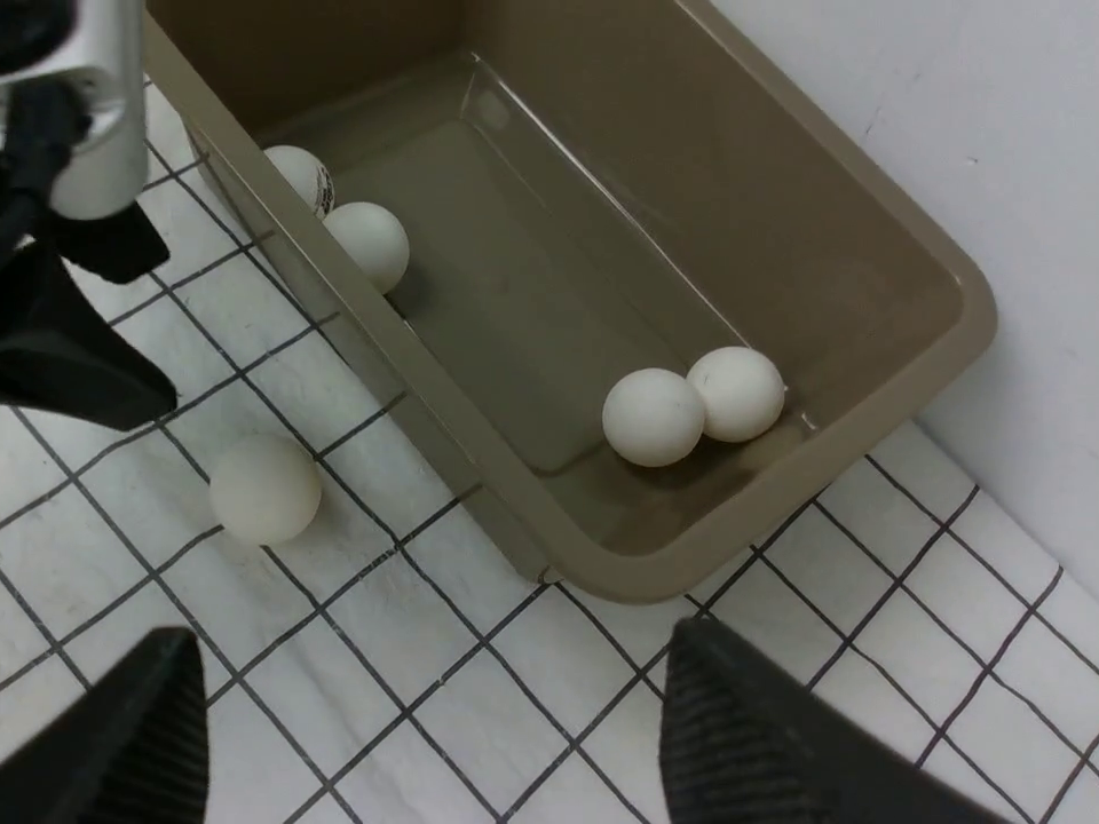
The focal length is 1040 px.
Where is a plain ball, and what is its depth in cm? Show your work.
Position in the image: (653, 416)
Edge pixels: (617, 382), (688, 454)
Size in pixels = √((688 - 617)² + (454 - 382)²) = 101 px
Actual size ≈ 4.0 cm
Depth = focal length × actual size / size in pixels = 1040 × 4.0 / 101 = 41.2 cm
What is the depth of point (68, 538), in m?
0.371
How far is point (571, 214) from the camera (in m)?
0.493
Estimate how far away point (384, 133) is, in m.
0.492
